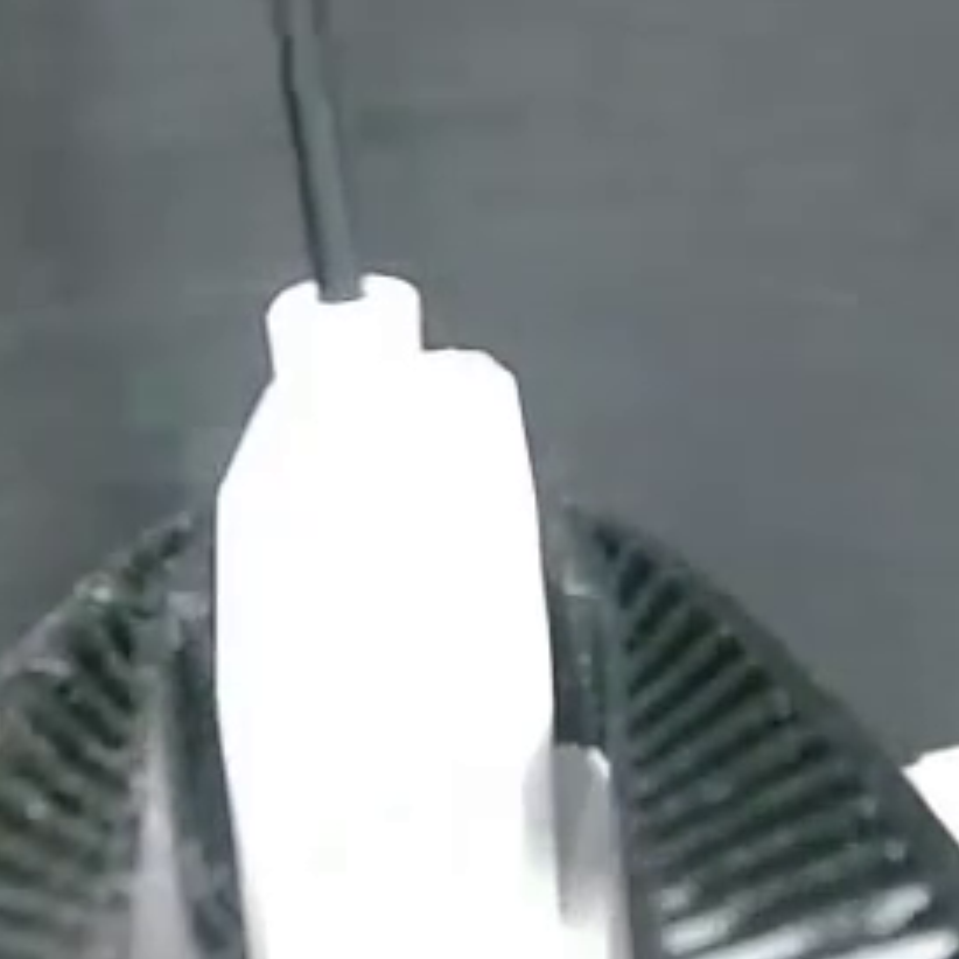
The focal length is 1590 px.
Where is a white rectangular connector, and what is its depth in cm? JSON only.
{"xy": [386, 691], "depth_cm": 11.3}
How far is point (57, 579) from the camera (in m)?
0.144
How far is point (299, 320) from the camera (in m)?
0.121
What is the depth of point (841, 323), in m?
0.171
